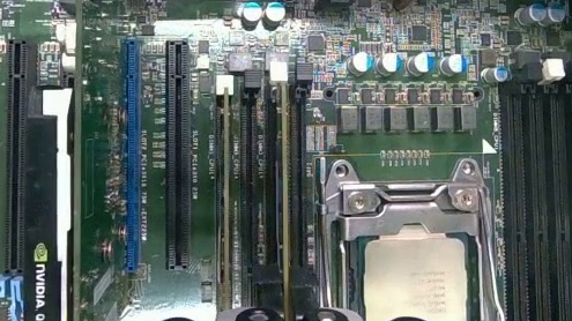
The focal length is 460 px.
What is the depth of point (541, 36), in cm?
20.5
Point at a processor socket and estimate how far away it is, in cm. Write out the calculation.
Pixel: (411, 255)
Edge pixels: (318, 253), (490, 252)
Apparent size = √((490 − 318)² + (253 − 252)²) = 172 px
Actual size ≈ 7.5 cm
Distance = focal length × actual size / apparent size = 460 × 7.5 / 172 = 20.1 cm
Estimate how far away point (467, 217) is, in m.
0.190
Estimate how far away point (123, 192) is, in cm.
16.5
